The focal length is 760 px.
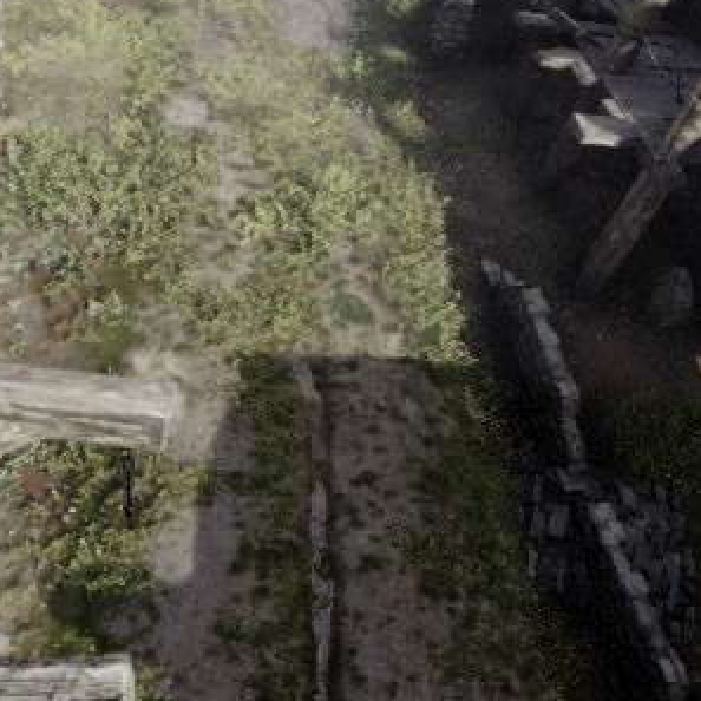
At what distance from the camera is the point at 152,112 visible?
11990 mm

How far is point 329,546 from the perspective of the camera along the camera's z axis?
7.70 m

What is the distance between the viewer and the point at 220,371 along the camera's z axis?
8.85m

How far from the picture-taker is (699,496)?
30.8ft

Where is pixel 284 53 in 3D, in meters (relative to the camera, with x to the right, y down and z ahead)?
(-1.31, -5.68, 13.97)

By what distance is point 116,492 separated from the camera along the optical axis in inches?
300

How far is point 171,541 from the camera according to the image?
7363mm

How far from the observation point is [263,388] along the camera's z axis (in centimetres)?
879

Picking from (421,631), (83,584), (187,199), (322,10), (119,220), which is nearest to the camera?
(83,584)

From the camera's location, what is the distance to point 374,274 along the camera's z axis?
413 inches

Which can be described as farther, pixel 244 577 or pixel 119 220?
pixel 119 220

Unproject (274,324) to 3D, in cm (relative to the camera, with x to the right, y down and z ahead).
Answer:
(-99, -35, 946)

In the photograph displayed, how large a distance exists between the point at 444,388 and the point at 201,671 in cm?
439

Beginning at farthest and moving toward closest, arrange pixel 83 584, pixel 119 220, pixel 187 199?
1. pixel 187 199
2. pixel 119 220
3. pixel 83 584

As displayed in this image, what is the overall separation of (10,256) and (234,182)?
11.3ft

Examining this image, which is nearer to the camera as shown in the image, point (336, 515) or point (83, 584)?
point (83, 584)

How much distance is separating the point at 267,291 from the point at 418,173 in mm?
4007

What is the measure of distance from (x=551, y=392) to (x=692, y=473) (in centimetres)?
195

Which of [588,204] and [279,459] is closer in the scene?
[279,459]

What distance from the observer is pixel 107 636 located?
22.1 ft

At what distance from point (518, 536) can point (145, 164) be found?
740cm

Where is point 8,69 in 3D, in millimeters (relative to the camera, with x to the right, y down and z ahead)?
(-5743, -4696, 11901)

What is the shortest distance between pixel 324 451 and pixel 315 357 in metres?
1.36
